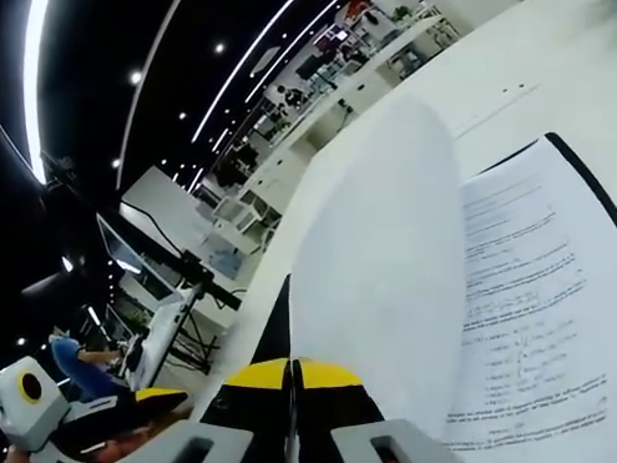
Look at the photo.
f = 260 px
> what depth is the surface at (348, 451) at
It's 4.9 centimeters away.
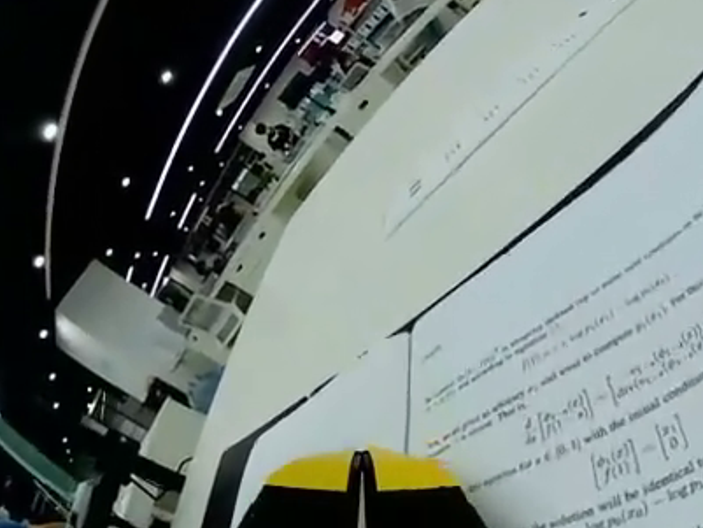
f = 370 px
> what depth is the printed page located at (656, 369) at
It's 6.6 centimeters away.
